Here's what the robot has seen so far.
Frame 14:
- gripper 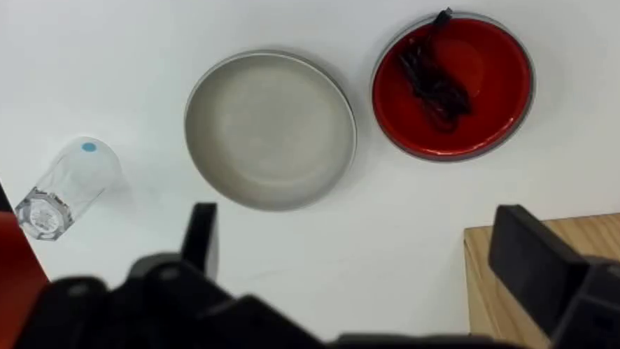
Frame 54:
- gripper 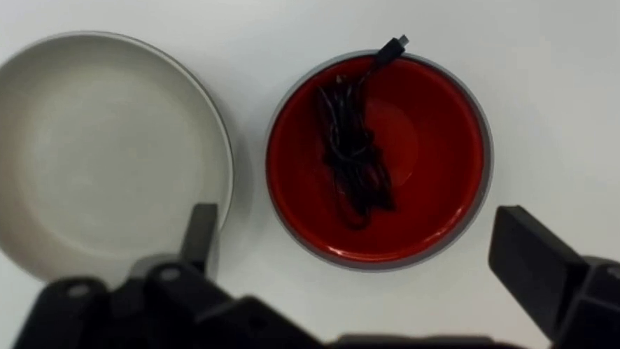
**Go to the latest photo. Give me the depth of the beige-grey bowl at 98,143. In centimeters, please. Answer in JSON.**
{"answer_cm": 44}

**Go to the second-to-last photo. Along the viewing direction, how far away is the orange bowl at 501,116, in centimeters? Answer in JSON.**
{"answer_cm": 61}

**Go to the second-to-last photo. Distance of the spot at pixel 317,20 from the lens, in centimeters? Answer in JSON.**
{"answer_cm": 63}

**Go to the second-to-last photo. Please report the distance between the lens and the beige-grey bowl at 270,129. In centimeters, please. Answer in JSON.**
{"answer_cm": 69}

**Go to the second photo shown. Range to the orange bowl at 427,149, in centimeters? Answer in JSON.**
{"answer_cm": 44}

